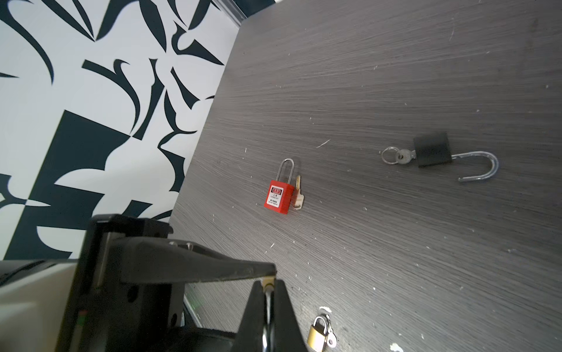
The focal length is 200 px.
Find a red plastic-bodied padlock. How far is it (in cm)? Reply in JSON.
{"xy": [278, 202], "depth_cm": 31.8}
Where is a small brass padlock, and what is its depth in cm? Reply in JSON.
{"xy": [317, 338], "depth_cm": 23.8}
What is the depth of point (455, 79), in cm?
22.3
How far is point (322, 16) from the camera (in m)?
0.40
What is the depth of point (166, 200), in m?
0.66
